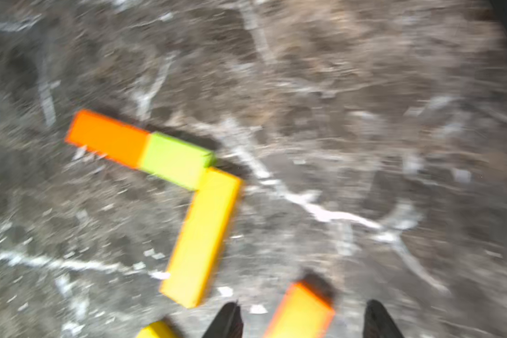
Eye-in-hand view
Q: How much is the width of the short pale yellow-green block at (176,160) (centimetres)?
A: approx. 3.1 cm
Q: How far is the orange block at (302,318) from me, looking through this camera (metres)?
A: approx. 0.194 m
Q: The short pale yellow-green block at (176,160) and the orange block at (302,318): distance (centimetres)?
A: approx. 14.4 cm
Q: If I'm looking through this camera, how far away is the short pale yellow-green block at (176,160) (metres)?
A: approx. 0.244 m
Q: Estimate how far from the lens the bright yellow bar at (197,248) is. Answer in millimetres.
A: approx. 223 mm
